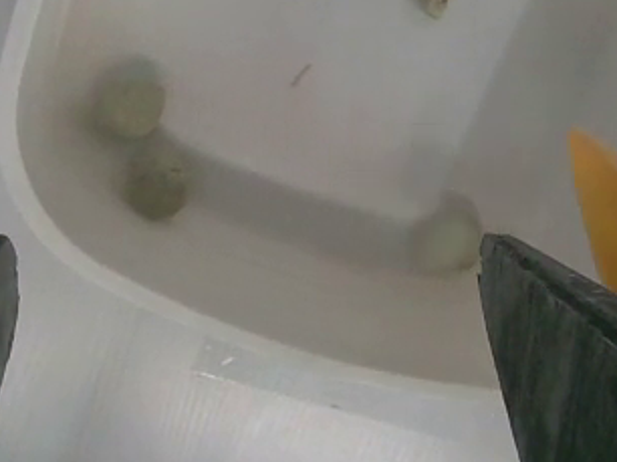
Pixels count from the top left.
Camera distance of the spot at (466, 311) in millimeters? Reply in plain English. Close to 443 millimeters.
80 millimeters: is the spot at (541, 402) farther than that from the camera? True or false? True.
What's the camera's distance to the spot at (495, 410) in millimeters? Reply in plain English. It's roughly 496 millimeters from the lens.
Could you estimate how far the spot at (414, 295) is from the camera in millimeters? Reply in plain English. It's about 444 millimeters away.
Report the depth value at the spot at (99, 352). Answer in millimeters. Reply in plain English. The spot at (99, 352) sits about 416 millimeters away.
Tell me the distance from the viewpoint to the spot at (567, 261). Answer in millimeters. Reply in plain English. Roughly 443 millimeters.
